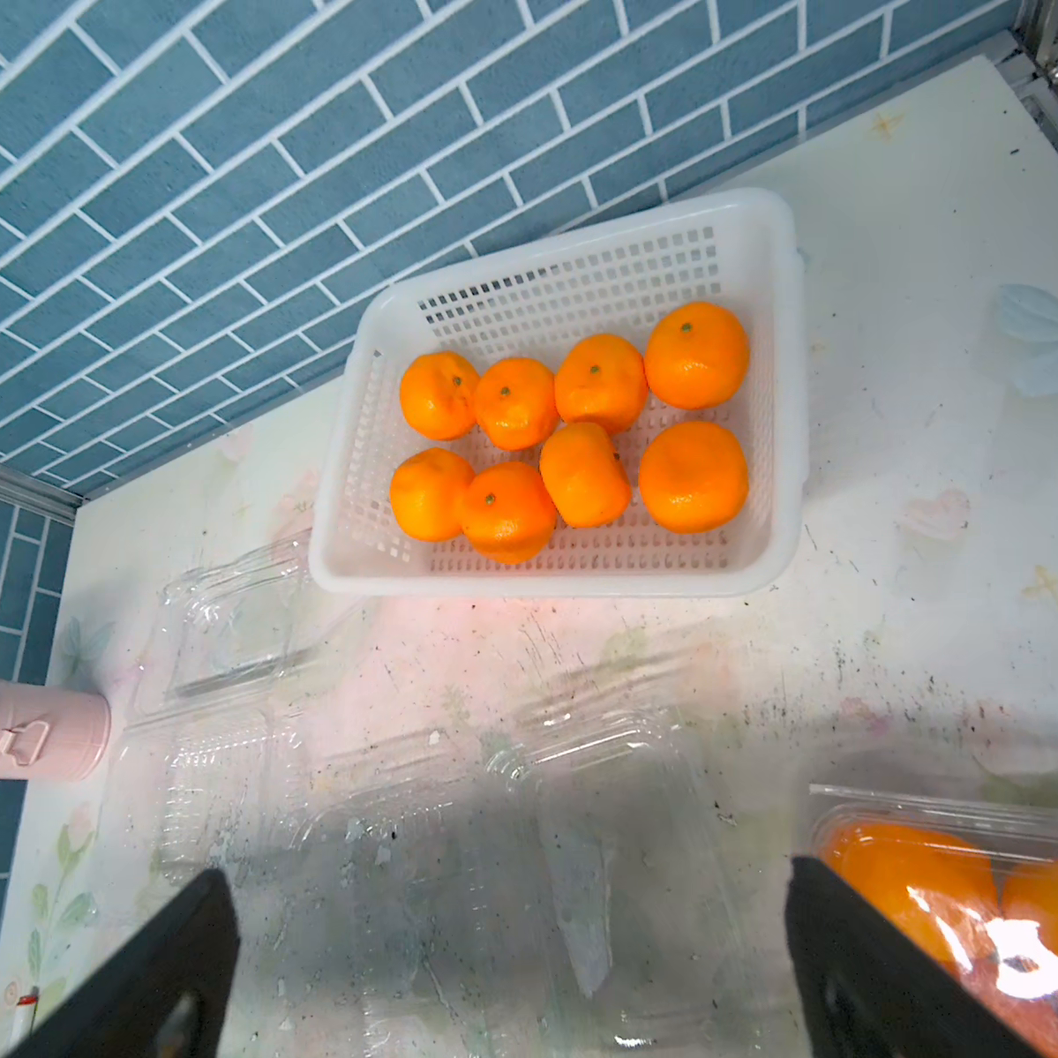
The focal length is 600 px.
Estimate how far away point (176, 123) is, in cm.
47.3
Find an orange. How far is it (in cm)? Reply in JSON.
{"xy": [694, 479], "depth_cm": 39.4}
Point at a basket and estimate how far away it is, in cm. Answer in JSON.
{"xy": [606, 277], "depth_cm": 46.7}
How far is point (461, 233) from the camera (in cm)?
59.2
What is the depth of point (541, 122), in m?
0.509
